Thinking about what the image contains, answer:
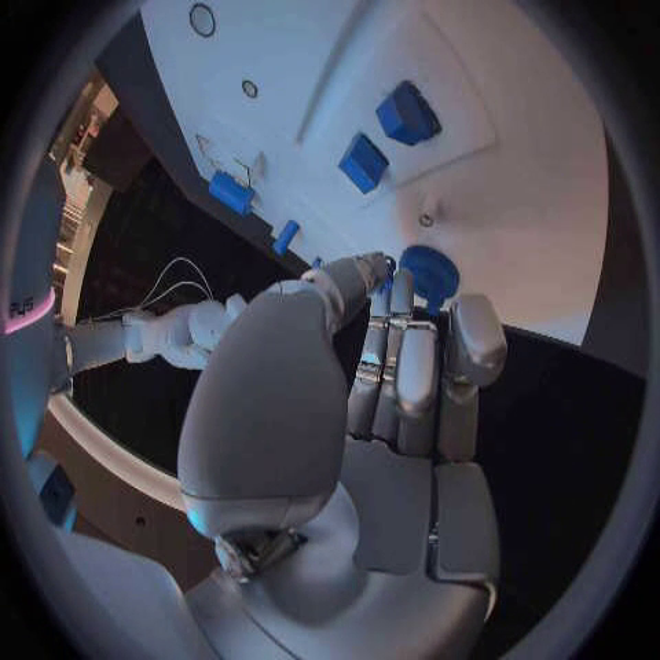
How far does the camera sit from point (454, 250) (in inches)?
4.58

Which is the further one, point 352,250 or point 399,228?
point 352,250

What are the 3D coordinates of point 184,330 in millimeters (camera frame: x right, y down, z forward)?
(-296, 2, 311)

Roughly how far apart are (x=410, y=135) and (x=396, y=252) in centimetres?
11.9

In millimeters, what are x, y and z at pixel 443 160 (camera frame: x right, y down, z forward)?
(53, -64, 64)

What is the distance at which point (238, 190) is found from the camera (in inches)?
7.90

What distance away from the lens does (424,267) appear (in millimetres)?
141

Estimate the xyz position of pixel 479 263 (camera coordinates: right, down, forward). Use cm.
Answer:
(11.0, -3.9, 10.8)

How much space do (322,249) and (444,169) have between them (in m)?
0.204

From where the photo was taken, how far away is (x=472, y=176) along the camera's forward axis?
64mm

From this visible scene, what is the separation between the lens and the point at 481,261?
4.14 inches

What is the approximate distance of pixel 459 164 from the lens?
0.063 m

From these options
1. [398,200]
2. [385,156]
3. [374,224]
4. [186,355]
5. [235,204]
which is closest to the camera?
[385,156]

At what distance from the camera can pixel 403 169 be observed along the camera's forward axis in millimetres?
83

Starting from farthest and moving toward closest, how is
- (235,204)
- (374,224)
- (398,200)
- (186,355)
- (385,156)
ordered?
(186,355) > (235,204) > (374,224) > (398,200) > (385,156)

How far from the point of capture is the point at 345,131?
0.268ft

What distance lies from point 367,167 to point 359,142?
1.2 centimetres

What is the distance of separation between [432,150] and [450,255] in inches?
3.06

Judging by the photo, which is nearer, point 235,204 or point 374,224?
point 374,224

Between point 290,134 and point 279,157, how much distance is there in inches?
1.42

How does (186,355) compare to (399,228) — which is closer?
(399,228)

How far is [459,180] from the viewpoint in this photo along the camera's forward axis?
70mm
